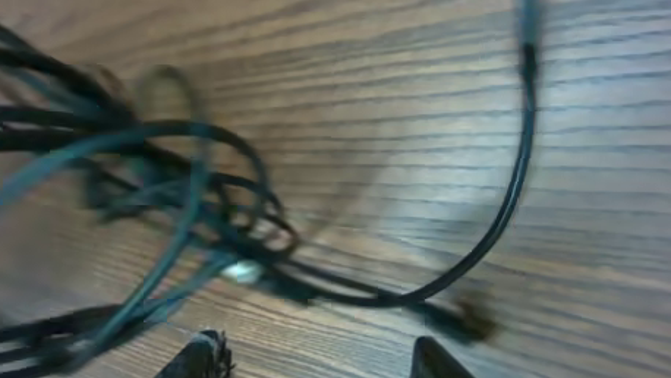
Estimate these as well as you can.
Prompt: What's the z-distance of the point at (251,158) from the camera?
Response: It's about 268 millimetres away.

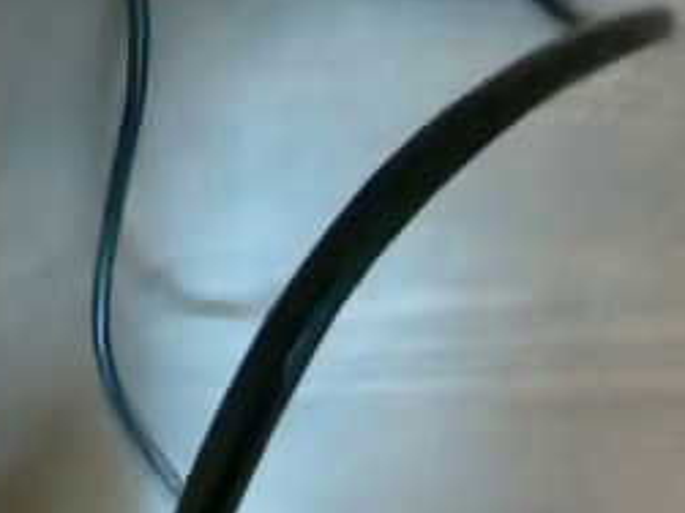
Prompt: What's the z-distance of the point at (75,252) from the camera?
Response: It's about 259 millimetres away.

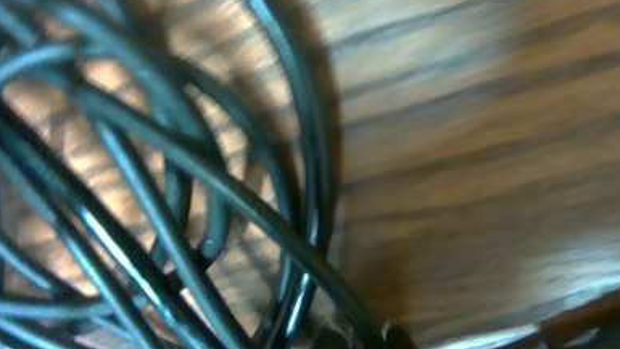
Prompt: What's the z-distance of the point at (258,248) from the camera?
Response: It's about 103 millimetres away.

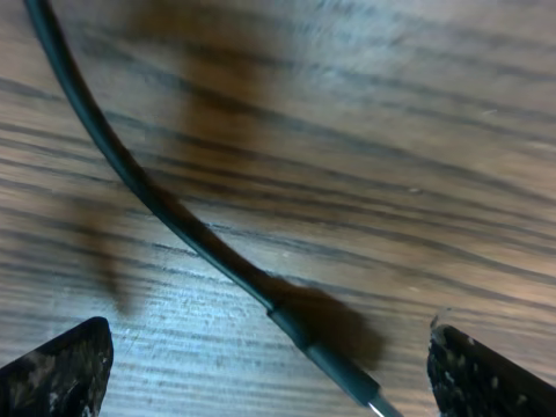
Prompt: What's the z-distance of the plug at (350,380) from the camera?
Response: It's about 116 millimetres away.

